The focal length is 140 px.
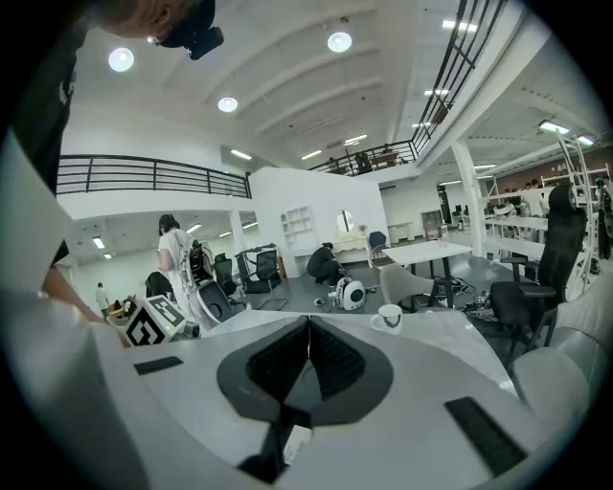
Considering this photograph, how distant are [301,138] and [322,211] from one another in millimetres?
5263

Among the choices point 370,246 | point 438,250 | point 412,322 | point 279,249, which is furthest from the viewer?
point 279,249

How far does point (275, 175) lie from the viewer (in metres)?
4.350

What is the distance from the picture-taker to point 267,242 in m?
4.755

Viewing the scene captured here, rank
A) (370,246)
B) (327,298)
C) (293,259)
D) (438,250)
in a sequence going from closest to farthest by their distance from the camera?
(438,250), (327,298), (370,246), (293,259)

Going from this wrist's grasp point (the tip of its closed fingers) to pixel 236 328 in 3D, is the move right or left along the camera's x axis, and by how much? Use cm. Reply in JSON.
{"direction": "left", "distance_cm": 39.1}

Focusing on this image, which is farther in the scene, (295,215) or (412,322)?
(295,215)

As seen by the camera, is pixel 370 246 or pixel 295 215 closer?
pixel 370 246

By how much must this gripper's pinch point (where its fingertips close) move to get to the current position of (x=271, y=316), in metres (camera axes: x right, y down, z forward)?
(-0.205, 0.347, 0.651)

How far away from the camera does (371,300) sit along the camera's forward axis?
199.3 cm

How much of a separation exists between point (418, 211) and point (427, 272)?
382.5cm

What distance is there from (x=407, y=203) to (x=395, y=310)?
6388 millimetres

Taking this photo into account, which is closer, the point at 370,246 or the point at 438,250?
the point at 438,250

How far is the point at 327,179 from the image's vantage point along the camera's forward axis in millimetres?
3784

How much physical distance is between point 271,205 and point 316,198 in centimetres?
155.1

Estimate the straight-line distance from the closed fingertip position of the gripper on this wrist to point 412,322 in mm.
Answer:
572

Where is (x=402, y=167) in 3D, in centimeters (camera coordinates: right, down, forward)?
(330.6, -275.3, 419.4)

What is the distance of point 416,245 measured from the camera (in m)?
1.454

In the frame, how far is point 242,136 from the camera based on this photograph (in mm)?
4882

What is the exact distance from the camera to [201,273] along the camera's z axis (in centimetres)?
123.9

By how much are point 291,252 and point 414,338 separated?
12.669 feet

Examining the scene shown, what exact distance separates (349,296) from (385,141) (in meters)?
8.802

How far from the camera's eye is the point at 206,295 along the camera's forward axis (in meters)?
1.184

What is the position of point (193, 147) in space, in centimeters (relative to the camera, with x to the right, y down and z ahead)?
(-351.7, -300.9, 320.5)

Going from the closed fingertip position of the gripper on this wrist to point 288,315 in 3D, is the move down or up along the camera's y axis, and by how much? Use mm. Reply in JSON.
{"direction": "down", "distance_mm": 327}

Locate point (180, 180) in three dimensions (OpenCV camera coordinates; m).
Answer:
(-3.425, -1.753, 2.898)

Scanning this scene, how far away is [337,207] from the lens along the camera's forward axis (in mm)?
3800
